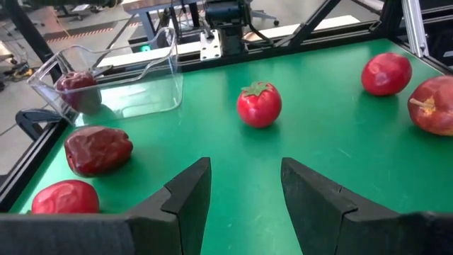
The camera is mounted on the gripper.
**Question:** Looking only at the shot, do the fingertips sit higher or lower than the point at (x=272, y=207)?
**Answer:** Higher

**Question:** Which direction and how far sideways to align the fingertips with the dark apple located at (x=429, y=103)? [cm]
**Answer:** Right 23.9 cm

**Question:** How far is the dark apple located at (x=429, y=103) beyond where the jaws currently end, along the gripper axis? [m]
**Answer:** 0.179 m

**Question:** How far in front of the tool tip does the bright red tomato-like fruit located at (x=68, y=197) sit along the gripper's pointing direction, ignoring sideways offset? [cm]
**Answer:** 11.2 cm

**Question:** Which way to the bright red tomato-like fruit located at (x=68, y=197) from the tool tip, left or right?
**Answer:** Left

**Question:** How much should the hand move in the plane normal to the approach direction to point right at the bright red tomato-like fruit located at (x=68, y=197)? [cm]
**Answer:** Left 18.7 cm and down 10.0 cm

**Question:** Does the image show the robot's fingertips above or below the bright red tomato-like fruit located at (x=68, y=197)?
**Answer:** Above

